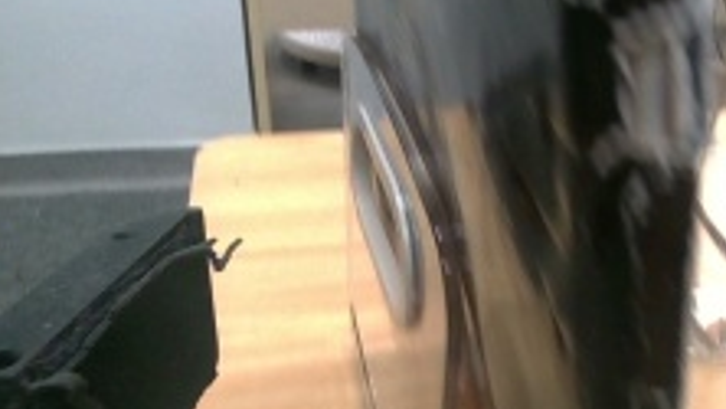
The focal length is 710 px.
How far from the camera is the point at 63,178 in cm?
159.9

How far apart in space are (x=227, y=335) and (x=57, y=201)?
1.356 metres

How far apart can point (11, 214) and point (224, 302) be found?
133.7 cm

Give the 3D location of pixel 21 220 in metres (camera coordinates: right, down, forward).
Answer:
(-0.672, 0.032, 1.495)

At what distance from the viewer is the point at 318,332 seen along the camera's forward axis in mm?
326

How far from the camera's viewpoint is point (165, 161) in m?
1.607

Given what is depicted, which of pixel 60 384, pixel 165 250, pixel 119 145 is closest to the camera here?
pixel 60 384

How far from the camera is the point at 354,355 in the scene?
0.313 metres

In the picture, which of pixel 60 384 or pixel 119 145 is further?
pixel 119 145

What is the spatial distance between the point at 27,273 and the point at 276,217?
1098mm

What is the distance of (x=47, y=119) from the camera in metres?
1.542

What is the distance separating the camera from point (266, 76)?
5.033 feet

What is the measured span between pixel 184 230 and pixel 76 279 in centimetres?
1.5

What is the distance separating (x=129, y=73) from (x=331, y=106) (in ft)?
1.846

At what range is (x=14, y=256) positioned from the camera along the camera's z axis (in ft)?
4.584

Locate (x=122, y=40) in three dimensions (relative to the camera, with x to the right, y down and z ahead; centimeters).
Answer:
(-47.1, -32.6, 146.9)

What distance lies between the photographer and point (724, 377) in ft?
0.960

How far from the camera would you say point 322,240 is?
38.5cm

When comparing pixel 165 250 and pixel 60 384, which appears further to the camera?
pixel 165 250

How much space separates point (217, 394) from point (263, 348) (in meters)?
0.030

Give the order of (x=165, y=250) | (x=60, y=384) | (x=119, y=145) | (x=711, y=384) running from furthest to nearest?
1. (x=119, y=145)
2. (x=711, y=384)
3. (x=165, y=250)
4. (x=60, y=384)

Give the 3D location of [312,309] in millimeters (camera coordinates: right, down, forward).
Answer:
(-23, 49, 339)
